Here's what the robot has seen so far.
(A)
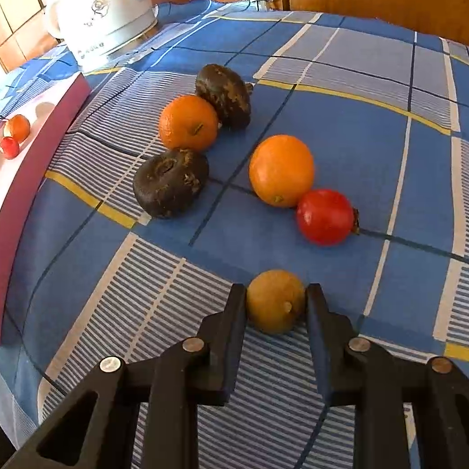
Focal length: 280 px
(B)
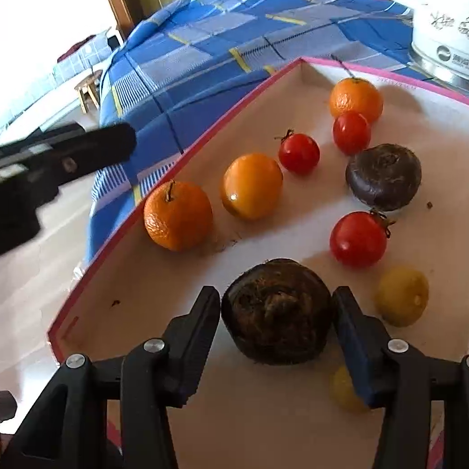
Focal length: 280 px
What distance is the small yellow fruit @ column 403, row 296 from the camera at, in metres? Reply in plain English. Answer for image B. 0.104 m from the camera.
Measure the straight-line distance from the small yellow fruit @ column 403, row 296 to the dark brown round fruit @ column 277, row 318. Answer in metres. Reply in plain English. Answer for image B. Around 0.054 m.
